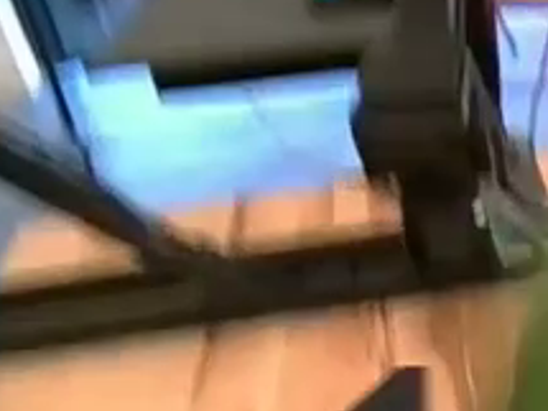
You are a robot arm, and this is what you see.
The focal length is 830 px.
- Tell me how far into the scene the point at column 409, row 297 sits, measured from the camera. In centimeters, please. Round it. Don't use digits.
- Fifty-seven centimetres.
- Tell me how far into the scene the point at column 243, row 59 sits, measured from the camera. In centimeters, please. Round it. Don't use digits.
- Ninety-one centimetres.
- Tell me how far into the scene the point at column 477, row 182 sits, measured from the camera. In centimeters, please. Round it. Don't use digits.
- Fifty-three centimetres.
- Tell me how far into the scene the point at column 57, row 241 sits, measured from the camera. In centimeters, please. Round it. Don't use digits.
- Seventy-two centimetres.
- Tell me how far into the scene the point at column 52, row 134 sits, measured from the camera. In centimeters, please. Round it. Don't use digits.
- Three hundred fourteen centimetres.
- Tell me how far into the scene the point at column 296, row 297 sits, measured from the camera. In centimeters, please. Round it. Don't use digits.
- Fifty-eight centimetres.
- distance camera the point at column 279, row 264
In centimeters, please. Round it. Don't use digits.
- Sixty-one centimetres.
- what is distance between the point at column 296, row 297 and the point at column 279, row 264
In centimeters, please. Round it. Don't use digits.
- Four centimetres.
